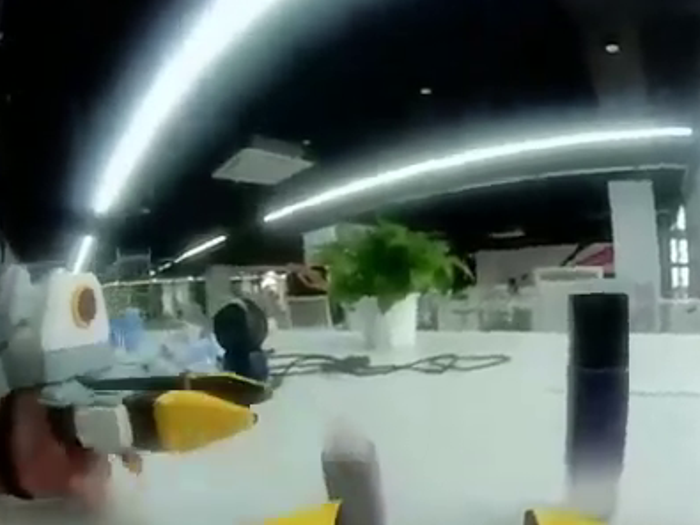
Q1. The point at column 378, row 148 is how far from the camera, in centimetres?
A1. About 414.0 centimetres

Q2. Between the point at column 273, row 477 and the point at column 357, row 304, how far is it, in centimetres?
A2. About 72.3 centimetres

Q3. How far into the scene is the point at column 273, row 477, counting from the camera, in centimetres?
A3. About 25.2 centimetres

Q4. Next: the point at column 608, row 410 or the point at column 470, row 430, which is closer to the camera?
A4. The point at column 608, row 410

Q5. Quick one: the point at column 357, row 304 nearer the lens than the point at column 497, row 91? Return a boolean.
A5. True

